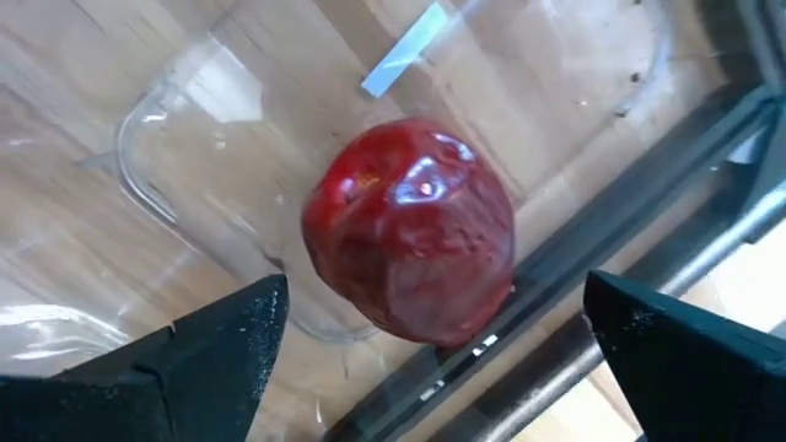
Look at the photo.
Q1. Would a 4 cm slot accommodate the red fruit widthwise? (yes/no)
A1. no

